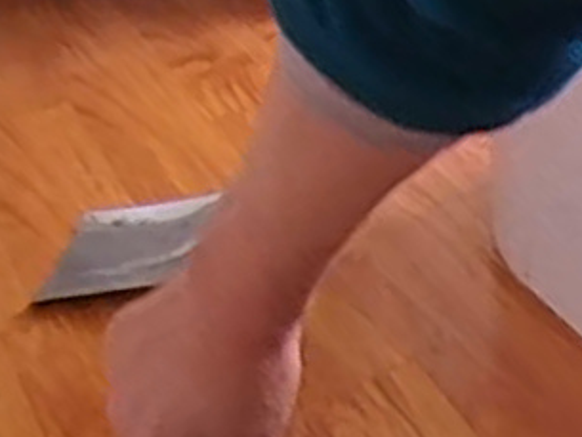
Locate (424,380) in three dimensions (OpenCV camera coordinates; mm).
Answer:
(124, 148, 1127)

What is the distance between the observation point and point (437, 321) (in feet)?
3.82

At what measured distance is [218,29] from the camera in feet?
5.79

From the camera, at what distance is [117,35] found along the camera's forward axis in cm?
169.4

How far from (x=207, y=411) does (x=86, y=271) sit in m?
0.81

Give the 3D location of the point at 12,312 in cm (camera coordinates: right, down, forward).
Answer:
(-27.5, 9.1, 126.7)

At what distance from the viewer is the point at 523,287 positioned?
1203mm

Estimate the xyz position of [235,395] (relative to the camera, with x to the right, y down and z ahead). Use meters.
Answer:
(-0.021, 0.071, 0.502)

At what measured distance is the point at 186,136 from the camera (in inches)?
61.30

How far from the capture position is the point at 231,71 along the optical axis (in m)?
1.69

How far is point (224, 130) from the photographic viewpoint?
61.89 inches

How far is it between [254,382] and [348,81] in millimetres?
182

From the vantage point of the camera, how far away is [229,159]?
1557 millimetres

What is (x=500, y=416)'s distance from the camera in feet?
3.58

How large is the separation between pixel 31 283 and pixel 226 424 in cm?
84.0

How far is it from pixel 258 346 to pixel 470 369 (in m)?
0.68

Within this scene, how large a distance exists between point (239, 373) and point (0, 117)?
3.584ft
